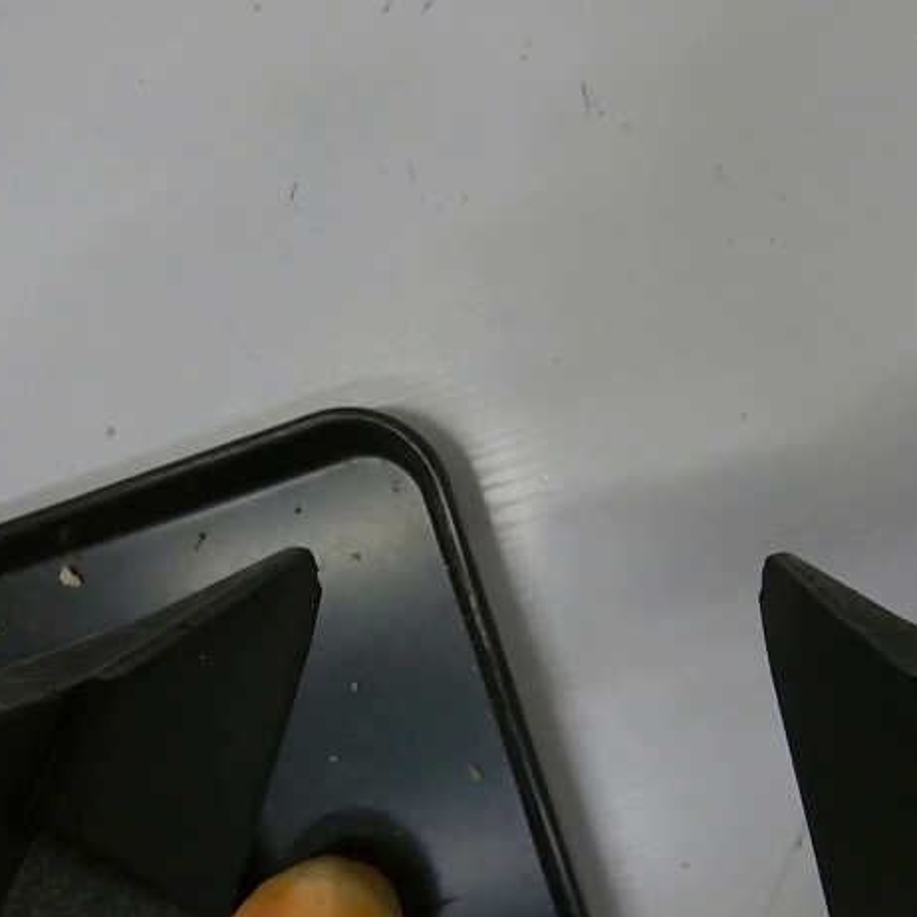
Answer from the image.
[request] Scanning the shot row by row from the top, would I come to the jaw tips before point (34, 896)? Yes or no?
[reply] yes
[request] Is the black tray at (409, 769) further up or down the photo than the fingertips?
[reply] down
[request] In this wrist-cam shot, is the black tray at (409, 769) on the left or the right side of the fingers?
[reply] left
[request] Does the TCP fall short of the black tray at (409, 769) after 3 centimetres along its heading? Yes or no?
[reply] no
